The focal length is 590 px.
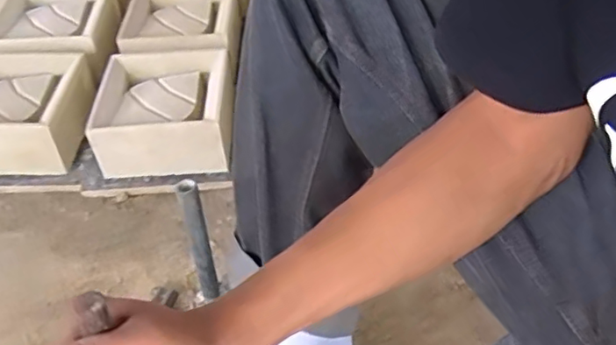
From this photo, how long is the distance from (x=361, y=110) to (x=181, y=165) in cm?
52.7

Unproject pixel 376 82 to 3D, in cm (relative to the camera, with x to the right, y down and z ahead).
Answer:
(5.4, -7.1, 46.3)

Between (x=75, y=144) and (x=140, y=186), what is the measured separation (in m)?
0.154

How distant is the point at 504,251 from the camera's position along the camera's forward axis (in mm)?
437

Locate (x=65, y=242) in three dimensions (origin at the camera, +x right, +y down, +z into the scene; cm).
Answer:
(-35.8, 10.4, 86.6)

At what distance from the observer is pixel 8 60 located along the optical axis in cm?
102.4

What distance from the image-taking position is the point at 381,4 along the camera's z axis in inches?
18.03

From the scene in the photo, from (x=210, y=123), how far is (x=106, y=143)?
0.519ft

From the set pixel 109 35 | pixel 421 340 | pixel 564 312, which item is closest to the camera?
pixel 564 312

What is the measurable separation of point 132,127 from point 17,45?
0.345 metres

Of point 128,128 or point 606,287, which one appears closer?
point 606,287

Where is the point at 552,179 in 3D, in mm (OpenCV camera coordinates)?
(163, 5, 391)

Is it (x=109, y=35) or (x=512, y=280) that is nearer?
(x=512, y=280)

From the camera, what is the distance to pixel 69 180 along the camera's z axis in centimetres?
94.3

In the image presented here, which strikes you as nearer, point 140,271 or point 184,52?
point 140,271

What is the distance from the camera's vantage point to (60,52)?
1.059 meters

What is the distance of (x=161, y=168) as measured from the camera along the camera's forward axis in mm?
941

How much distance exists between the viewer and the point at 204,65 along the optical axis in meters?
1.021

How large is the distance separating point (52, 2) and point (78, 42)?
0.174 metres

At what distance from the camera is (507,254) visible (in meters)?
0.437

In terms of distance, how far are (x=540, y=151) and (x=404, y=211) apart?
9.7cm

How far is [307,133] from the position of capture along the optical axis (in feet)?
1.677

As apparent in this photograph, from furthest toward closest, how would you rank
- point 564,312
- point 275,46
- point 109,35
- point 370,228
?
point 109,35, point 275,46, point 564,312, point 370,228
